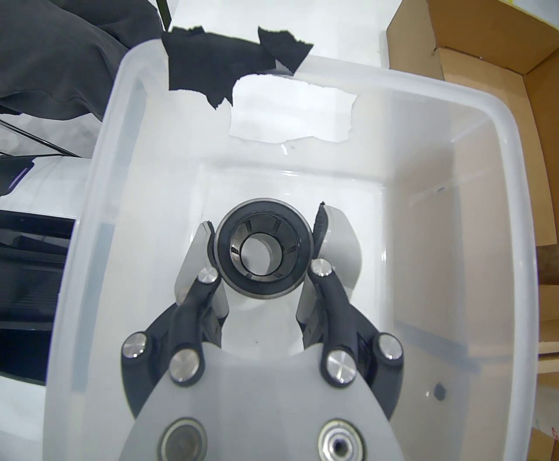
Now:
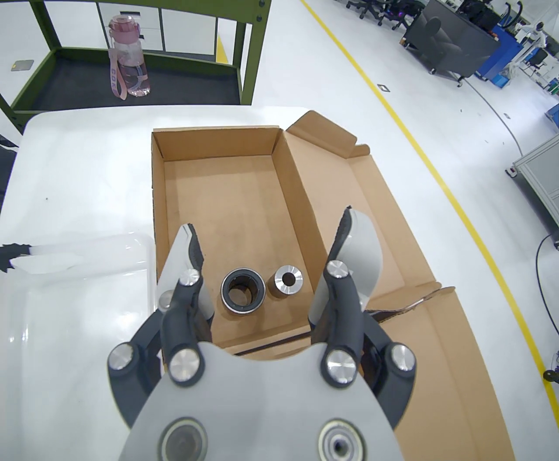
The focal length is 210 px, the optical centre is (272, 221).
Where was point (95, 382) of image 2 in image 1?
[282, 322]
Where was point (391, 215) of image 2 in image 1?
out of view
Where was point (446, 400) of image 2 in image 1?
out of view
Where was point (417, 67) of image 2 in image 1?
out of view
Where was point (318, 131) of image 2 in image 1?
out of view
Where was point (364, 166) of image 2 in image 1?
out of view
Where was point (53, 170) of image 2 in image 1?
[238, 9]
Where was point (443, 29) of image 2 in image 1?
out of view
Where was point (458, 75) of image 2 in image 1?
out of view
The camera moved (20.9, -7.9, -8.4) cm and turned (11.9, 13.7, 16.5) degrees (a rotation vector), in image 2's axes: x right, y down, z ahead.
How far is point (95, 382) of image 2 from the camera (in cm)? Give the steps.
Match in image 1: (282, 322)
Lens distortion: too large to triangulate
Depth ~ 22.9 cm
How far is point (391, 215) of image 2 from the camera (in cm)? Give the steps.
Match in image 1: out of view, so can't triangulate
Depth ~ 44.1 cm
